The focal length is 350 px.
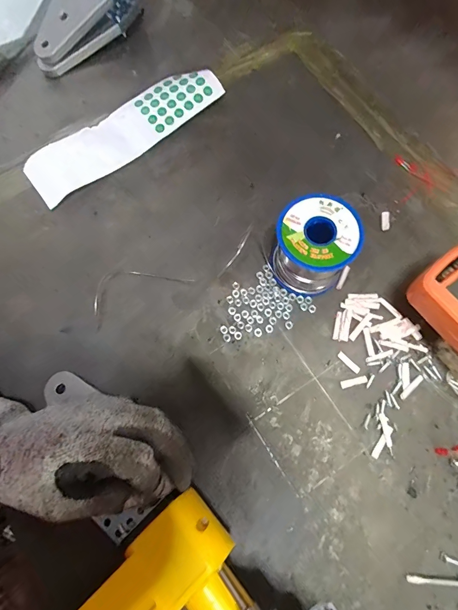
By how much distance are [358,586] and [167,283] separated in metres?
0.282

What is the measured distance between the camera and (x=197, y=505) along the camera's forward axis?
0.240 metres

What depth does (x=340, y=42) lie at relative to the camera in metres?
0.403

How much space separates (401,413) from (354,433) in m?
0.042

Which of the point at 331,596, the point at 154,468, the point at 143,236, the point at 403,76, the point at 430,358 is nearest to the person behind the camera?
the point at 154,468

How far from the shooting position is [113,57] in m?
0.403

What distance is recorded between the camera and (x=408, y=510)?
10.54 inches

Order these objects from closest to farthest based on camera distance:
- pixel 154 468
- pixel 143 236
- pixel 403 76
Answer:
pixel 154 468
pixel 143 236
pixel 403 76

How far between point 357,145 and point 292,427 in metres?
0.289

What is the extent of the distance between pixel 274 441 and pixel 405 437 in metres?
0.106

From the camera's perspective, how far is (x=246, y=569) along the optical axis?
25.7 cm

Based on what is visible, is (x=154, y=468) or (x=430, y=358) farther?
(x=430, y=358)

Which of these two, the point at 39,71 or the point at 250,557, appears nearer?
the point at 250,557

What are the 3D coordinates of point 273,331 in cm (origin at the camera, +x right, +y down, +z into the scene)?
(4.0, 2.3, 30.9)

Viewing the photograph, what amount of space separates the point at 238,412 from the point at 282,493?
70 mm

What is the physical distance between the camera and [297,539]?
0.265 m

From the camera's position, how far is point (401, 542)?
0.261 metres

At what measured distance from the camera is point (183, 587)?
0.209 metres

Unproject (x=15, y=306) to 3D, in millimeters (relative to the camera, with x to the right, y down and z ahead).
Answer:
(-198, 2, 322)

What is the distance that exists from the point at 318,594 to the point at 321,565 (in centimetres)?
1.8

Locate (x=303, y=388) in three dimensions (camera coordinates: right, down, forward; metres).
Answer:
(0.063, 0.071, 0.295)

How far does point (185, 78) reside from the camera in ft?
1.222
